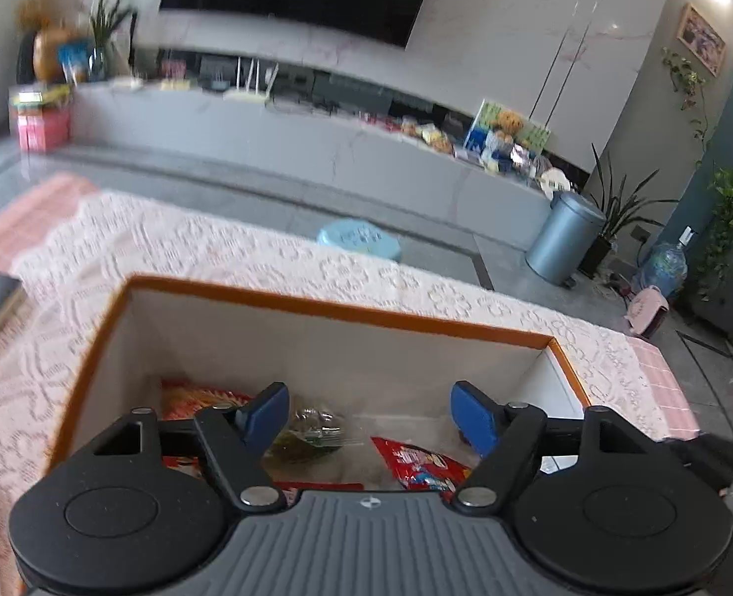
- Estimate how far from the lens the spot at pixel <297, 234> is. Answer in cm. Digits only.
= 126.1
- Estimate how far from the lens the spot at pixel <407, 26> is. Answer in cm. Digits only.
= 126.0
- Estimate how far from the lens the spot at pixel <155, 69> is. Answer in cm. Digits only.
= 143.5
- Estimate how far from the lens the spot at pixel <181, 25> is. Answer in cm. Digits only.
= 129.1
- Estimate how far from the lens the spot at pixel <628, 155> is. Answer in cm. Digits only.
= 160.7
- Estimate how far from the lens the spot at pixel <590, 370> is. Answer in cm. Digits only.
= 44.2
